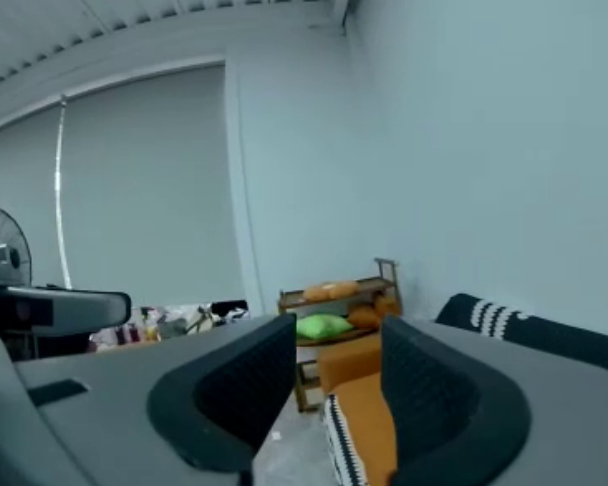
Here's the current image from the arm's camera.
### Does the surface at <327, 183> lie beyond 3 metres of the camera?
No.

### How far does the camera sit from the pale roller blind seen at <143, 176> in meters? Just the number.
1.80

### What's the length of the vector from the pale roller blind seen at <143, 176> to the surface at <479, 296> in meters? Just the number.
2.28

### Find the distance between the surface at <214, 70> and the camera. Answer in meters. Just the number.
1.78

